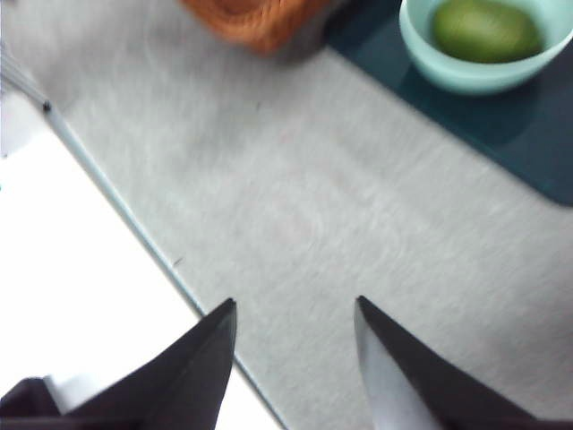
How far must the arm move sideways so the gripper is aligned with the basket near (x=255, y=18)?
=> 3.1 centimetres left
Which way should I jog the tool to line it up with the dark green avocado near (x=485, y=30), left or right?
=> Right
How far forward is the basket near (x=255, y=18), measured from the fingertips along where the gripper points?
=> 25.4 centimetres
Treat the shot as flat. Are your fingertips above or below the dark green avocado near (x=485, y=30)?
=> Below
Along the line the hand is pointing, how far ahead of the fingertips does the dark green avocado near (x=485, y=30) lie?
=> 21.1 centimetres
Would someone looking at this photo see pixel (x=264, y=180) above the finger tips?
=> Yes
